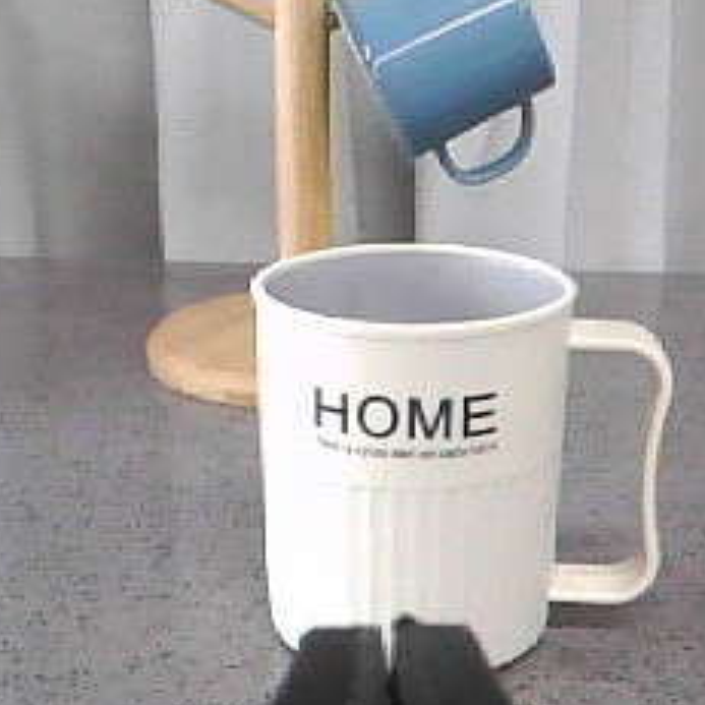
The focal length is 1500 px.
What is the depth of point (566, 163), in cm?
74.1
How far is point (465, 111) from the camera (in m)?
0.58
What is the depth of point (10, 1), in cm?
75.9
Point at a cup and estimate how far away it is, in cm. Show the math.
Pixel: (447, 47)
Endpoints: (381, 103), (540, 33)
Size in pixels = √((540 - 381)² + (103 - 33)²) = 174 px
True size ≈ 6.7 cm
Distance = focal length · true size / size in pixels = 1500 · 6.7 / 174 = 57.8 cm
